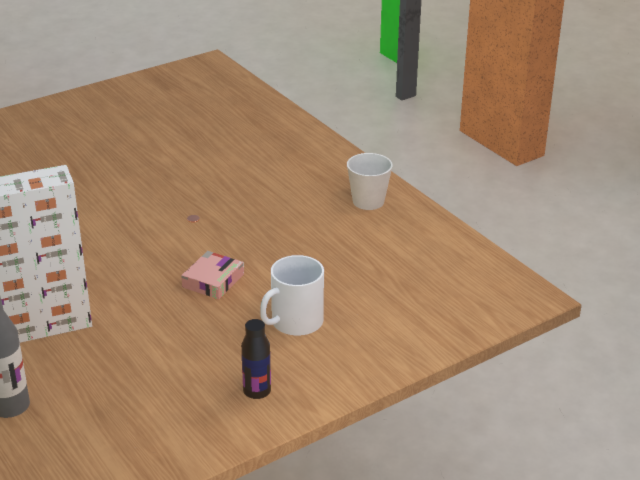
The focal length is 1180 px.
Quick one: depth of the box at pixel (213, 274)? 2.06 m
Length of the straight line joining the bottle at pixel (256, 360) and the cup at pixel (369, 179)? 0.57 m
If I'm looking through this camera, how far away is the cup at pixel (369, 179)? 2.24 m
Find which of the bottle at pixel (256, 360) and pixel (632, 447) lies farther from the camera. Pixel (632, 447)
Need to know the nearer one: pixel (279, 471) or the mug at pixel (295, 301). The mug at pixel (295, 301)
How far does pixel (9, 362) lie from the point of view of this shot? 1.74 m
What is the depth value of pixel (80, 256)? 1.90 m
